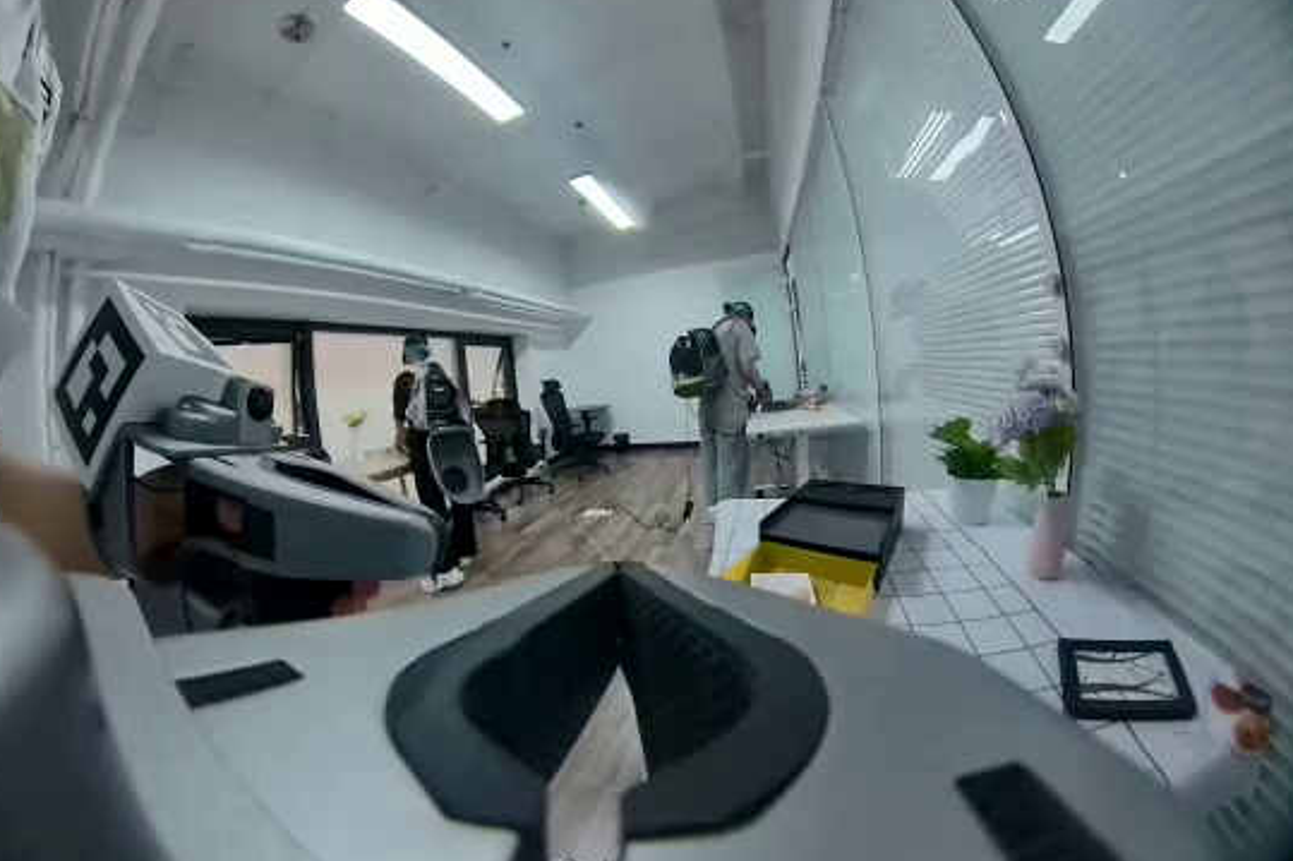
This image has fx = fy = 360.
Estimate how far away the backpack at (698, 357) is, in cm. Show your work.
Physical size ≈ 41.2 cm
Edges: (698, 329), (698, 396)
Apparent size = 396 - 329 = 67 px
Depth = focal length · physical size / apparent size = 360 · 41.2 / 67 = 221.4 cm
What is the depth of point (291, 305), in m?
1.911
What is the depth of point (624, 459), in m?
4.692
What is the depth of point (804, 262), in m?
2.838
